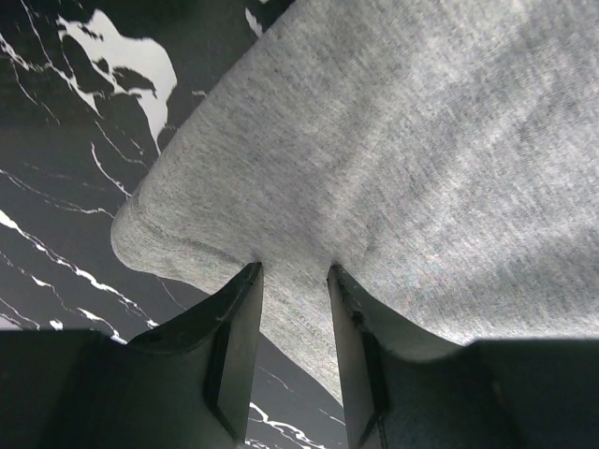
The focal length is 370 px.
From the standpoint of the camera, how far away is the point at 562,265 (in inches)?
4.83

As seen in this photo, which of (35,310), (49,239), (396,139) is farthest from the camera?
(35,310)

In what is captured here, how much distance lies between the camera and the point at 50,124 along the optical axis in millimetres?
139

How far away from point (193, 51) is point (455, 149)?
8.4cm

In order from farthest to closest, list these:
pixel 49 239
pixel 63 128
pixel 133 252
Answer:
pixel 49 239, pixel 133 252, pixel 63 128

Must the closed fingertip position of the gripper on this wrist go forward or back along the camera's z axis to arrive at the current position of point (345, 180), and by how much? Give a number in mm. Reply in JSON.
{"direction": "back", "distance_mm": 28}

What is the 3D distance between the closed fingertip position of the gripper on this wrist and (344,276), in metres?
0.026

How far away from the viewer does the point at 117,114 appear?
0.129 meters

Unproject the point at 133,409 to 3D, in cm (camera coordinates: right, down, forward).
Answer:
(-2.1, 2.2, 4.5)

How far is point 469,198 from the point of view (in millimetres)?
115

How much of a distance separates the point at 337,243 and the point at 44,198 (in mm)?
137

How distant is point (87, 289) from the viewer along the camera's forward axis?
20.7 centimetres

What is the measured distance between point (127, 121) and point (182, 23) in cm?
4.3

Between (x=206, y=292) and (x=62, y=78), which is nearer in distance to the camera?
(x=62, y=78)

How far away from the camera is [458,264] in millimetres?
131

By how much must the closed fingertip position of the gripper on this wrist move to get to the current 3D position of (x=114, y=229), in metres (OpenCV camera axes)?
(-0.077, -0.019, 0.005)

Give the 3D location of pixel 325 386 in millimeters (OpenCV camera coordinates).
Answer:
(13, 86, 198)

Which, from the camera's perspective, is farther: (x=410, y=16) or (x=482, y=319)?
(x=482, y=319)

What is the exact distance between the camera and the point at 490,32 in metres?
0.089

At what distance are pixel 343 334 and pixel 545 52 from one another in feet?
0.312

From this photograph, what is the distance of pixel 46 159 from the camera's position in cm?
15.1

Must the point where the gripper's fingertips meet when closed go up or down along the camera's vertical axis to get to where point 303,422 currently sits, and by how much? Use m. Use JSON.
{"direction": "down", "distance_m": 0.113}

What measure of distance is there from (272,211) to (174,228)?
42 millimetres

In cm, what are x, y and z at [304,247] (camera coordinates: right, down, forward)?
(0.1, 0.8, 14.3)

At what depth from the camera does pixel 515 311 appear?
0.139 metres

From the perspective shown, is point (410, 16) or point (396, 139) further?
point (396, 139)

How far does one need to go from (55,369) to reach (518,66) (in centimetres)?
11.2
